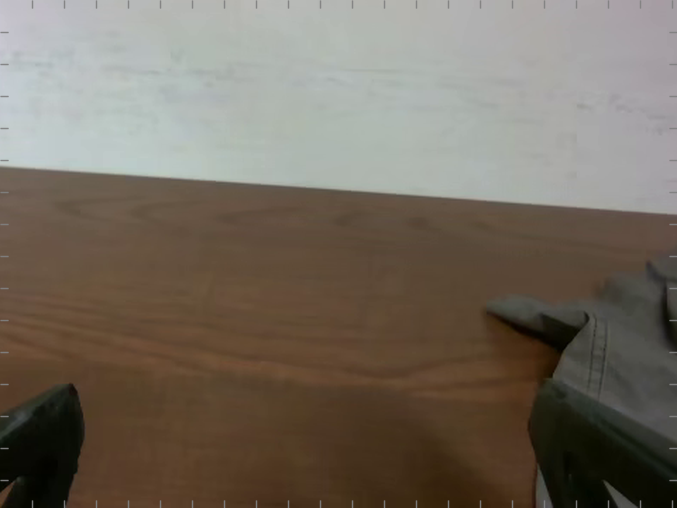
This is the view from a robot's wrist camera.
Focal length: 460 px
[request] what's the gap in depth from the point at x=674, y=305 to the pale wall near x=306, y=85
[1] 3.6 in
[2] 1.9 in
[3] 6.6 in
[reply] 3
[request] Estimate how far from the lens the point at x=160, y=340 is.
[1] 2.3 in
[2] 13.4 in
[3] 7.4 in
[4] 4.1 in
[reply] 2
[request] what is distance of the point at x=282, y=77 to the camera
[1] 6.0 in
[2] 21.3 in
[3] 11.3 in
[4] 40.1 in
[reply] 2
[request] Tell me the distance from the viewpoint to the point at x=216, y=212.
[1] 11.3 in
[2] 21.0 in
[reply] 2
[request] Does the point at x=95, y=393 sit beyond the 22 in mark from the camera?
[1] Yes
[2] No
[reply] 2
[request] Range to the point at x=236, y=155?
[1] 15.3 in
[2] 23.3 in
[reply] 2
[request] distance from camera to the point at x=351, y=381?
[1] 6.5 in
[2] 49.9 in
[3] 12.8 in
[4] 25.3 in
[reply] 3
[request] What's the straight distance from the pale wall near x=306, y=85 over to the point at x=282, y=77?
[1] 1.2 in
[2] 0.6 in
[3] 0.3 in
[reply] 1
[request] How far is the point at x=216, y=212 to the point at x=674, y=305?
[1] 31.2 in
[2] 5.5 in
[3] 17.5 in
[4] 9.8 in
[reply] 3
